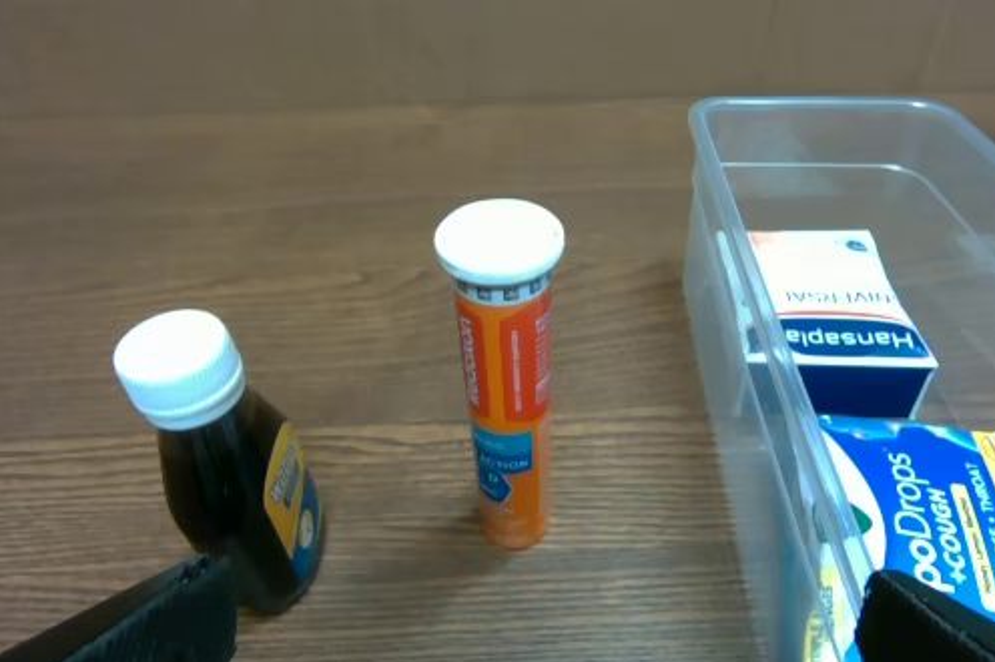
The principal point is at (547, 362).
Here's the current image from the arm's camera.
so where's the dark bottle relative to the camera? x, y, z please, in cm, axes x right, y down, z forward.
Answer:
(-9.2, 3.9, 19.6)
